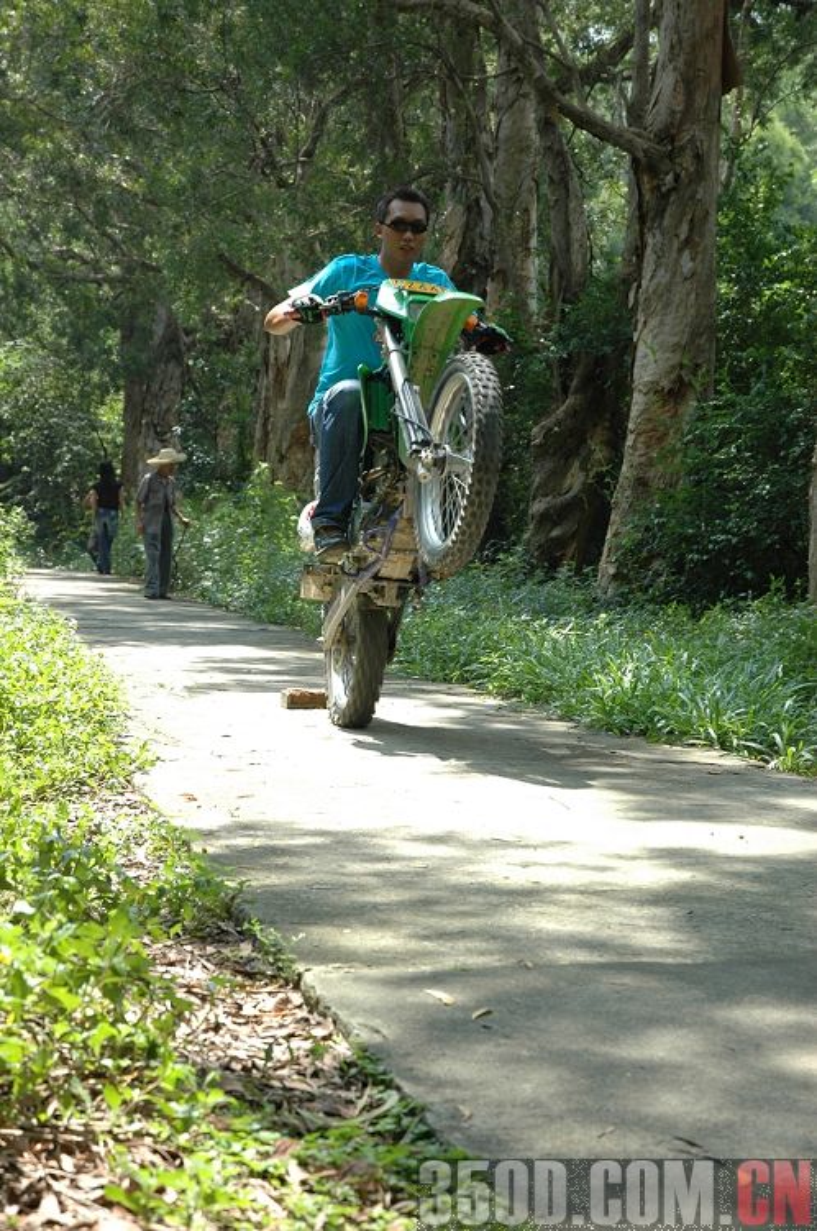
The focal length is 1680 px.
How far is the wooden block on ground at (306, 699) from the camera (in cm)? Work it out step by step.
Edge pixels: (281, 699), (326, 699)
Actual size ~ 24.6 cm
Size in pixels = 326 - 281 = 45 px
Distance = focal length * actual size / size in pixels = 1680 * 24.6 / 45 = 918.4 cm
